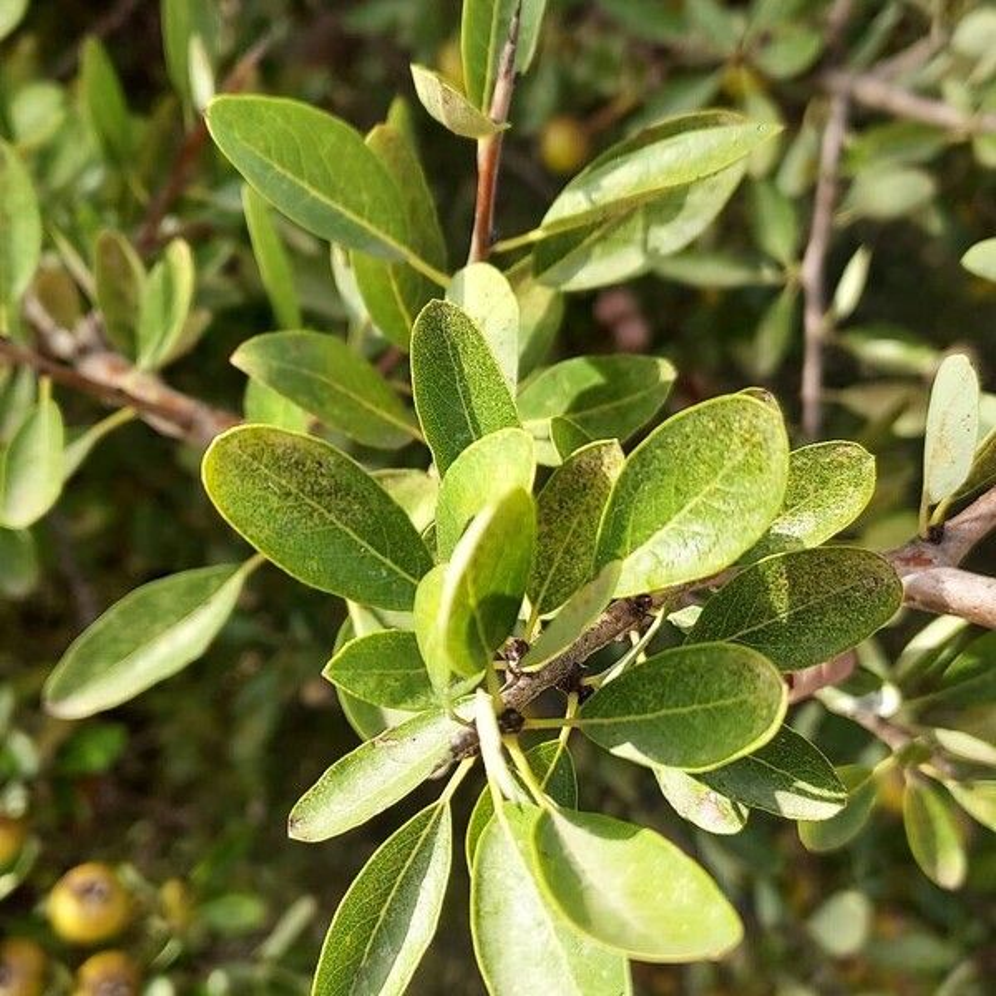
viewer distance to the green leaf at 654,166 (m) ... 0.209
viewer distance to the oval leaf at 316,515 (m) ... 0.191
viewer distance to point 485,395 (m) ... 0.191
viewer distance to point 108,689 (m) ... 0.255
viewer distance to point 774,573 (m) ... 0.188
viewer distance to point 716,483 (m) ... 0.174
